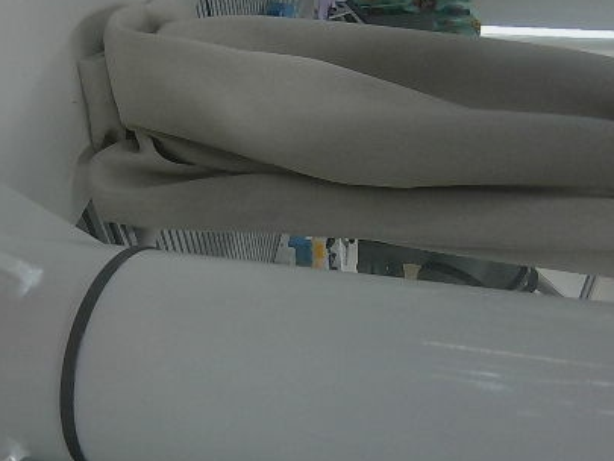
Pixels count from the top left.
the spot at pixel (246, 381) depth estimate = 28.9 centimeters
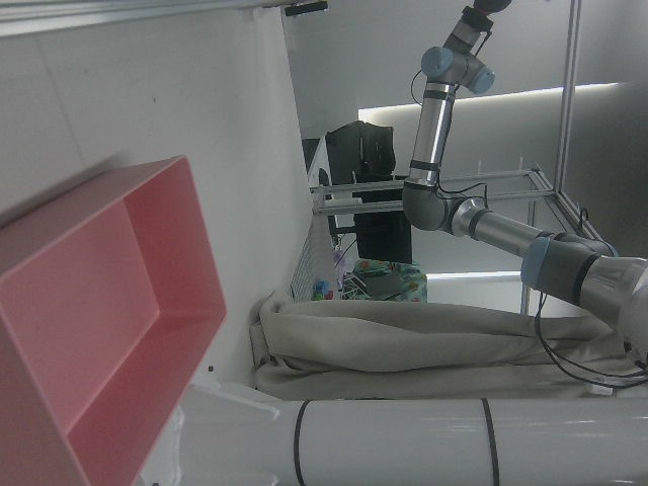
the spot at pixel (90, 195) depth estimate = 46.9 centimeters
